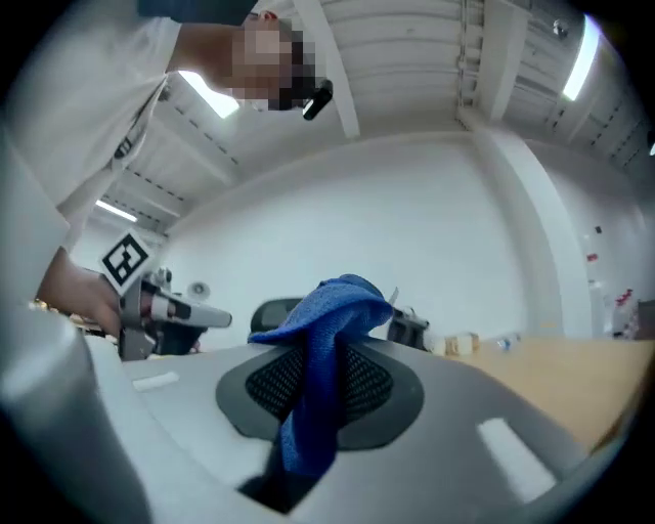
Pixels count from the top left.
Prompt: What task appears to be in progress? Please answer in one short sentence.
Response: A piece of fabric appears to be being handled with a gripper.

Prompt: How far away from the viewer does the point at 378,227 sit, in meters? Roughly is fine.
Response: Approx. 1.1 m

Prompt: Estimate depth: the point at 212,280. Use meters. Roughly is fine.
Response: Approx. 1.6 m

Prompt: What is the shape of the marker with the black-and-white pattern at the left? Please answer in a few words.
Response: A flat square.

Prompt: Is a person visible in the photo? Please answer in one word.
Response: Yes

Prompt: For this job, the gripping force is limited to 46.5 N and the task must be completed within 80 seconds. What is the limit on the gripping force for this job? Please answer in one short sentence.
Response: The gripping force is limited to 46.5 N.

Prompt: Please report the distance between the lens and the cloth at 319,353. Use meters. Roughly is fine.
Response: Approx. 0.1 m

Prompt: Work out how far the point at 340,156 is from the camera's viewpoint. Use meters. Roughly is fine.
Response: Approx. 1.4 m

